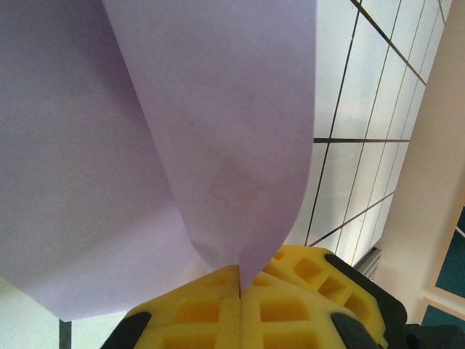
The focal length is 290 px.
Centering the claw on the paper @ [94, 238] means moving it 0.049 meters left and 0.009 meters up.
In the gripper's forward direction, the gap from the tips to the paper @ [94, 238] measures 0.011 meters.
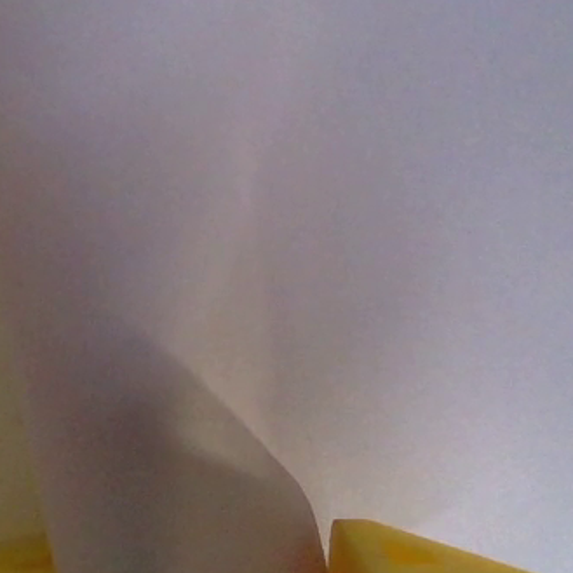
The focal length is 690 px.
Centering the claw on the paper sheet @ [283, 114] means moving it 0.008 meters right and 0.055 meters up.
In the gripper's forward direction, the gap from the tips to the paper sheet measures 0.016 meters.
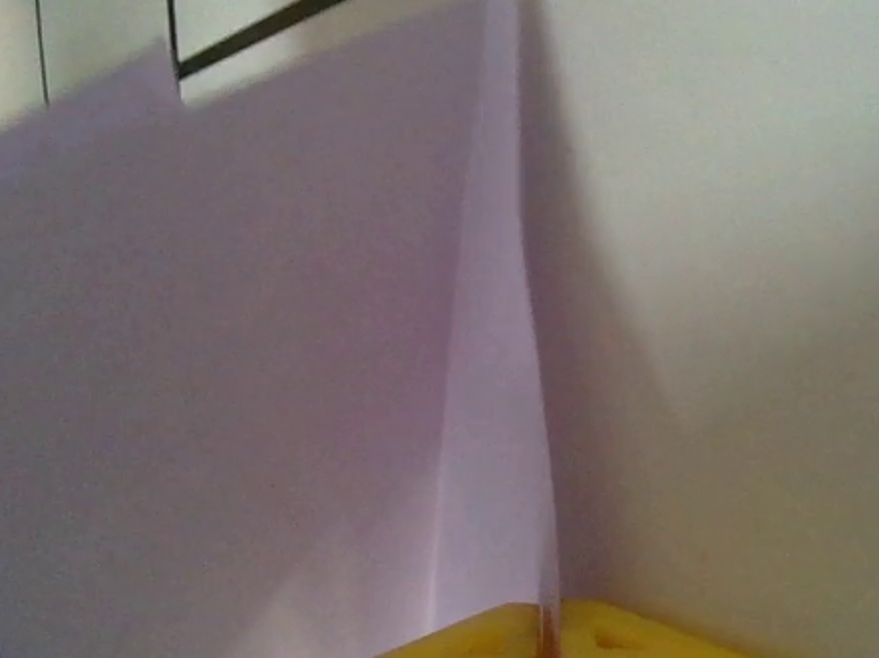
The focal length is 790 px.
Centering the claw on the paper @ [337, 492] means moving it 0.031 meters left and 0.001 meters up.
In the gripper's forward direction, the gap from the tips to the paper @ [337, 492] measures 0.028 meters.
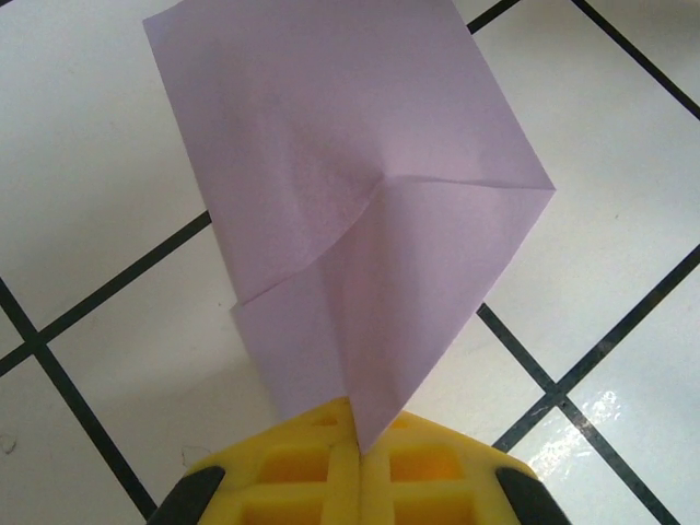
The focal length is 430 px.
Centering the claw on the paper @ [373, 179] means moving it 0.006 meters right and 0.038 meters up.
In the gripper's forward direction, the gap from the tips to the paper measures 0.058 meters.
